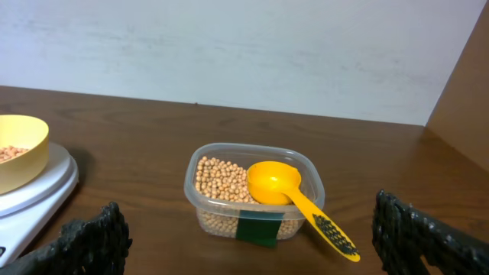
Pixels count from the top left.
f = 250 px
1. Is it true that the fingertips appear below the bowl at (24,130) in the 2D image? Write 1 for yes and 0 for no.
1
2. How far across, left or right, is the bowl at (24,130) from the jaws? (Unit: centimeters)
28.2 centimetres left
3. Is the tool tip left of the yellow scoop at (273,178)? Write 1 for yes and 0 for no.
1
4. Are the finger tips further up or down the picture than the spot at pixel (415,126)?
down
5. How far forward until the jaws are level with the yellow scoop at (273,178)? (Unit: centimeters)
~18.5 centimetres
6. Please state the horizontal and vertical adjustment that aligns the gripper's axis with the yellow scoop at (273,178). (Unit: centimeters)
3.8 centimetres right, then 10.3 centimetres down
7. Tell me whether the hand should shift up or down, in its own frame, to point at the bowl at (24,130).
down
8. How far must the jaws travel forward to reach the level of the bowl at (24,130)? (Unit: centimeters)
~21.7 centimetres
